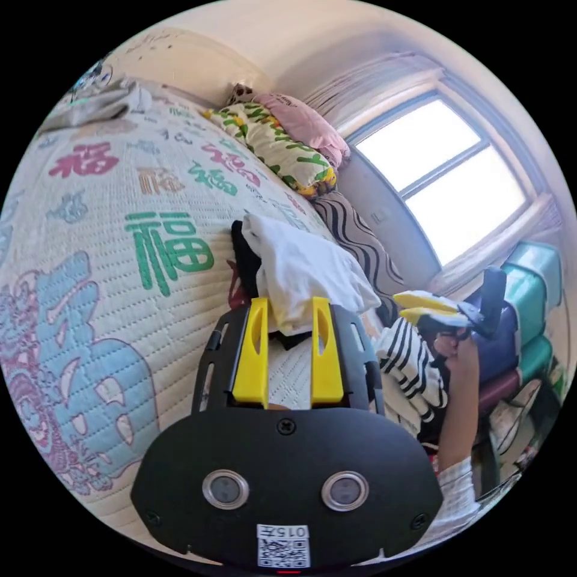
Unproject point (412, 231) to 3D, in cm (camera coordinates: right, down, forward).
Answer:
(91.8, -46.8, 102.6)

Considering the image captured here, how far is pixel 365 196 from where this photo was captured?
1108 mm

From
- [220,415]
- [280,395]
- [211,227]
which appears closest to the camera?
[220,415]

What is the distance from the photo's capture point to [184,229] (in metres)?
0.173

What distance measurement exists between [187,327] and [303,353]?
16.1 cm

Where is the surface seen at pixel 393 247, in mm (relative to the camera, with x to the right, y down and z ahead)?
(785, -343, 1111)

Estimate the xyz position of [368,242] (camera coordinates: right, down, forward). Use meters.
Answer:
(0.468, -0.302, 0.917)

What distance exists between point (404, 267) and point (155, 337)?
4.628 feet

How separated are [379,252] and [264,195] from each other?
0.767 m

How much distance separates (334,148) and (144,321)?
1.316m

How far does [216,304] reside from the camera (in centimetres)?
16.9

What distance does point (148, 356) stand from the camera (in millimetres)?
95

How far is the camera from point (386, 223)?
43.19 inches

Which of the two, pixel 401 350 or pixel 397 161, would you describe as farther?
pixel 397 161

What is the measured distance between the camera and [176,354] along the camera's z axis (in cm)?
11.4

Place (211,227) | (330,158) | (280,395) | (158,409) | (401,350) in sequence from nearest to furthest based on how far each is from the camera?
(158,409) < (280,395) < (211,227) < (401,350) < (330,158)

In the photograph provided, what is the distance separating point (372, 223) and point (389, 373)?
120.3 cm

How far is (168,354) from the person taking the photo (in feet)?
0.357

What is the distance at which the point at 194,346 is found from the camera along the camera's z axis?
0.129 metres

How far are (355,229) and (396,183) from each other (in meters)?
0.840

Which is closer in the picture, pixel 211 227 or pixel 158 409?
pixel 158 409

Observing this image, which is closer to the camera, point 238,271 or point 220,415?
point 220,415

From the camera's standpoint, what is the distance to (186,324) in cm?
13.3
